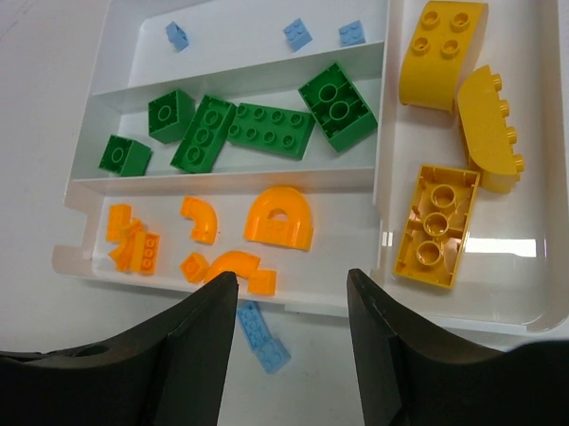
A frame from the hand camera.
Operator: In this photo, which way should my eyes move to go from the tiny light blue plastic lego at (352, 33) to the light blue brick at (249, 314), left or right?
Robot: left
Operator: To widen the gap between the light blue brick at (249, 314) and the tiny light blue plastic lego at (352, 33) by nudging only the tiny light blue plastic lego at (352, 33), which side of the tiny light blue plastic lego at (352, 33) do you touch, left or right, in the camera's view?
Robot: left
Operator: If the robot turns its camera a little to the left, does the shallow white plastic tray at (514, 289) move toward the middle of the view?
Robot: no
